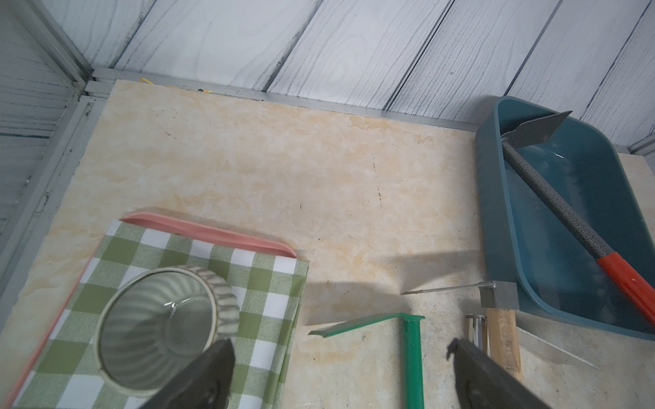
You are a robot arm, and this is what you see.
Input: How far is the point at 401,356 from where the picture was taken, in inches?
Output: 11.0in, roughly.
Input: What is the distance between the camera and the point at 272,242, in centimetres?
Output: I'd say 28.9cm.
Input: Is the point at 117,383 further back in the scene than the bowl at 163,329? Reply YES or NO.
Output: NO.
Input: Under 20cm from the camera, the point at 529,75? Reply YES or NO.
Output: NO.
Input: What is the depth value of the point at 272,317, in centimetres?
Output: It's 25.6cm away.
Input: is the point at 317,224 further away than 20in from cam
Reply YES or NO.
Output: NO.
